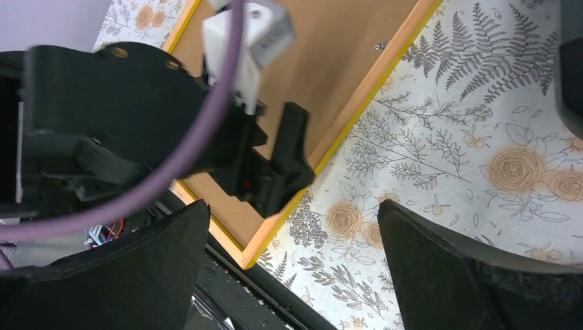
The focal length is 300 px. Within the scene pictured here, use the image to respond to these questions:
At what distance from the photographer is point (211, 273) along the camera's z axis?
410 millimetres

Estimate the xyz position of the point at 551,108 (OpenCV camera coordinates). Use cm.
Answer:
(23.2, -5.4, 26.5)

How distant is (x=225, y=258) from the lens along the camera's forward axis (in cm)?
40.5

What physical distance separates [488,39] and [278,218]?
0.291 metres

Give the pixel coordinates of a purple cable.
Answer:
(206, 130)

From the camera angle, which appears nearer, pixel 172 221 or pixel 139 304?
pixel 139 304

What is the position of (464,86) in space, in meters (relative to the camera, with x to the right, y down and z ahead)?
(0.172, -0.082, 0.298)

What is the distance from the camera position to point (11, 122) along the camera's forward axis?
15.3 cm

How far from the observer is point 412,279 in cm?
10.5

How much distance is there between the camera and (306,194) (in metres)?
0.361

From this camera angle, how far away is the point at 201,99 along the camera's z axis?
15.3 centimetres

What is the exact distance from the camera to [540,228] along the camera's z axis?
0.260m

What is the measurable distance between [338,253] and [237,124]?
195 millimetres

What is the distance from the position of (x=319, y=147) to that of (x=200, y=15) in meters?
0.296

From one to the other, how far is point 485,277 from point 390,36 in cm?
32.6

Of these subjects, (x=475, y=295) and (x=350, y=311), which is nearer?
(x=475, y=295)

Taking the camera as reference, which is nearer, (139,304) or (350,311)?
(139,304)

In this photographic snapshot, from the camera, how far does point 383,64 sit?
32.3cm
